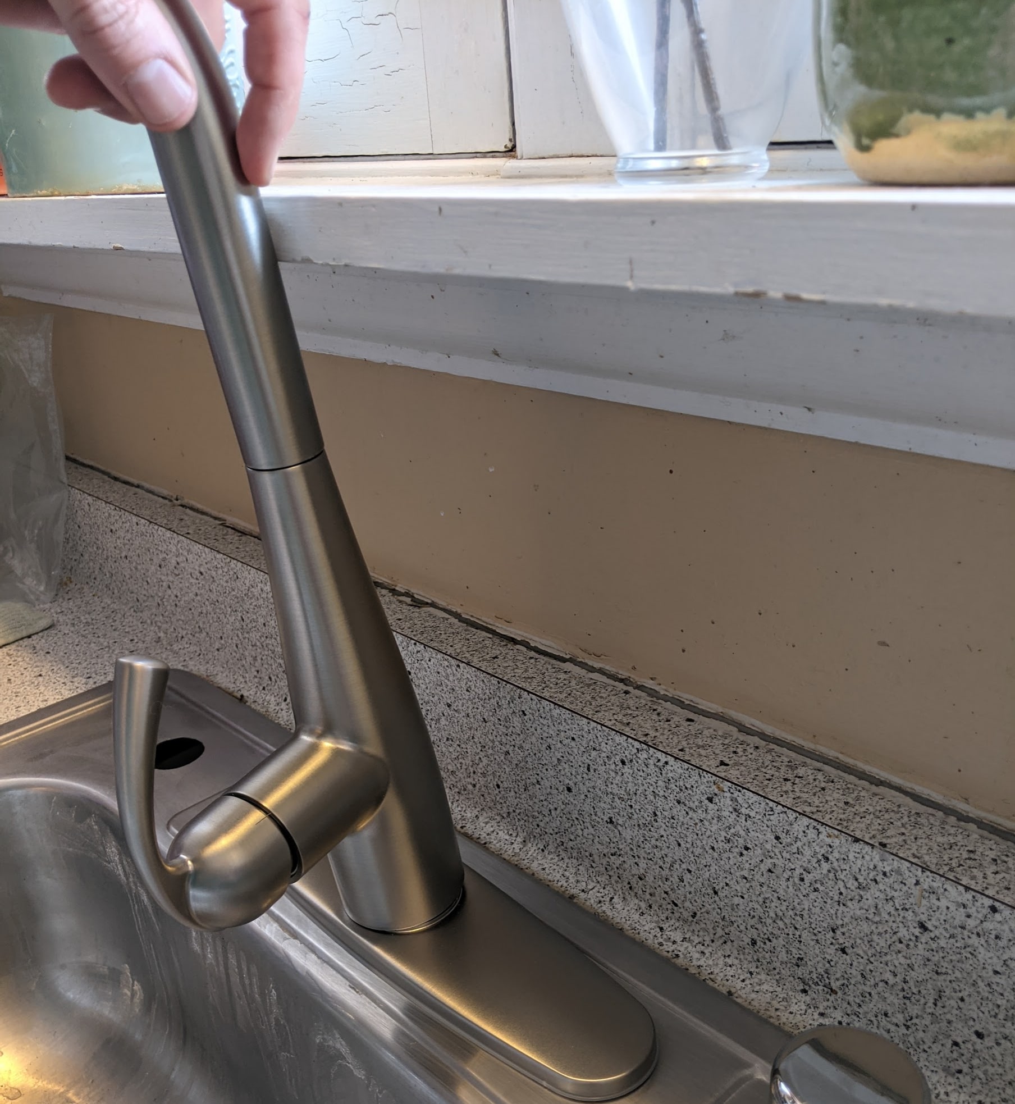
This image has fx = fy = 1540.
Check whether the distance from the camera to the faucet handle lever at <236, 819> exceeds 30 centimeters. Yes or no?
Yes
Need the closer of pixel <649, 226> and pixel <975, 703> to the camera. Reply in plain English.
Pixel <649, 226>, it seems.
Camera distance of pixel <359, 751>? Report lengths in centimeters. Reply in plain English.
Approximately 65.0 centimeters.
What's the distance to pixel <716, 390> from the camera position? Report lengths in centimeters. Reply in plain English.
Maybe 66.3 centimeters.
